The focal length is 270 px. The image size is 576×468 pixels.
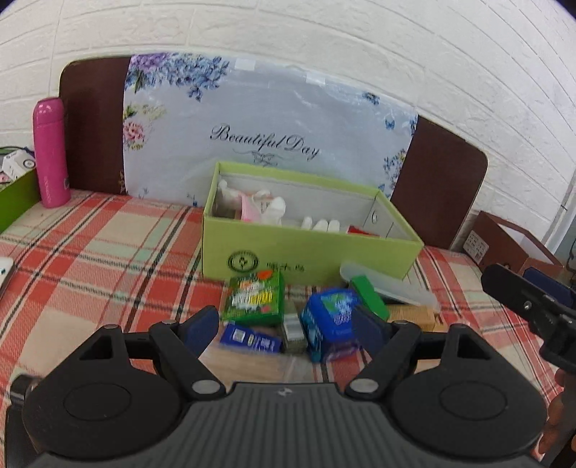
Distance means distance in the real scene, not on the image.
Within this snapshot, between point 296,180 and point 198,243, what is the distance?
17.9cm

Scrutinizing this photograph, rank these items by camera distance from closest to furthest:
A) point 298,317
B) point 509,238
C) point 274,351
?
1. point 274,351
2. point 298,317
3. point 509,238

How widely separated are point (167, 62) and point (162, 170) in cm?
18.3

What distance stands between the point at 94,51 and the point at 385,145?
0.54m

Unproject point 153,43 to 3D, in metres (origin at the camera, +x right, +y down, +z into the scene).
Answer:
(-0.209, -0.322, 0.301)

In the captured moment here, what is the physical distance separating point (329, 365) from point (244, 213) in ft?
0.60

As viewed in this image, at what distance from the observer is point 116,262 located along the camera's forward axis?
0.29 m

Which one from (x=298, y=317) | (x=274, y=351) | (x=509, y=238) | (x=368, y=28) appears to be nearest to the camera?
(x=274, y=351)

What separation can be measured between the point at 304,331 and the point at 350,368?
0.217 ft

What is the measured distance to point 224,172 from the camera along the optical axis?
1.282 feet

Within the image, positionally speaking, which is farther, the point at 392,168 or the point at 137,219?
the point at 392,168

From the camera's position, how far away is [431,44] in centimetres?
31.4

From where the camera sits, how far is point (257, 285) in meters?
0.28

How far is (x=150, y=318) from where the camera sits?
0.813ft

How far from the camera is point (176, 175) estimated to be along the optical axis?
419mm

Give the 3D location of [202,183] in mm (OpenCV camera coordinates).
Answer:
(-138, -103, 430)

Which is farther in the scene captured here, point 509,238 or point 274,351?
point 509,238

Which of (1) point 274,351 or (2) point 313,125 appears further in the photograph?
(2) point 313,125

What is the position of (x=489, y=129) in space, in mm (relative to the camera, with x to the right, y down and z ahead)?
(429, -240, 399)

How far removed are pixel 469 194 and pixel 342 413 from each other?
580 millimetres

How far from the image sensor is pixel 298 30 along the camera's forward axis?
0.31 metres

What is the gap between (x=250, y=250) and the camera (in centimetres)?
29.3

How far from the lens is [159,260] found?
0.32m
